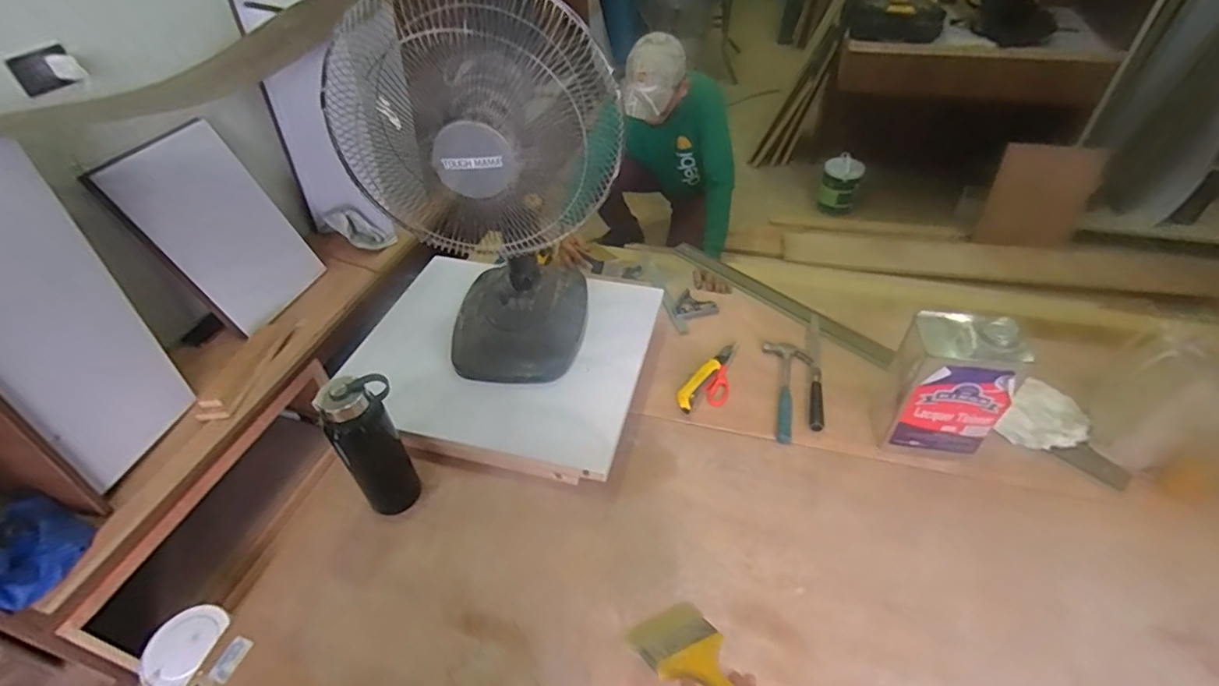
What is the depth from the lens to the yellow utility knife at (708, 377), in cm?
108.3
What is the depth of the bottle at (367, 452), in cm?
85.7
